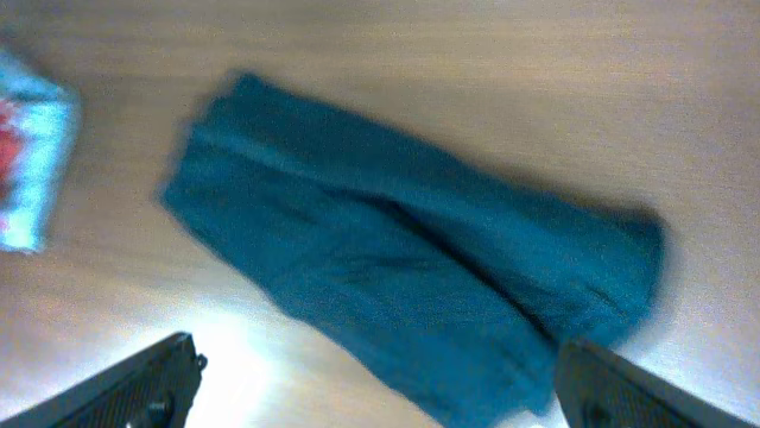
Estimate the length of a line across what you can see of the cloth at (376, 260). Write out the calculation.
True span ≈ 51.2 cm
Opposite edges: (168, 185), (606, 343)
Span in pixels = sqrt((606 - 168)^2 + (343 - 185)^2) = 466 px
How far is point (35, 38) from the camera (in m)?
0.578
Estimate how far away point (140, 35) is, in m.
0.522
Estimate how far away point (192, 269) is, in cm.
48.1
